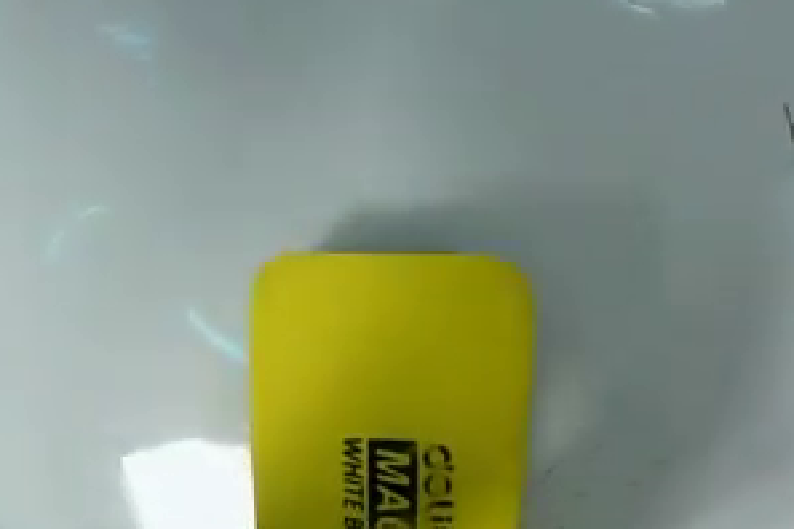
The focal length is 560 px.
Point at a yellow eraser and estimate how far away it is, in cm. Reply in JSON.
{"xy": [391, 359], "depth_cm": 9.8}
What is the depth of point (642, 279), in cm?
11.9
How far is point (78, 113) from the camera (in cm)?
12.3
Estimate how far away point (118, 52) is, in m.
0.122
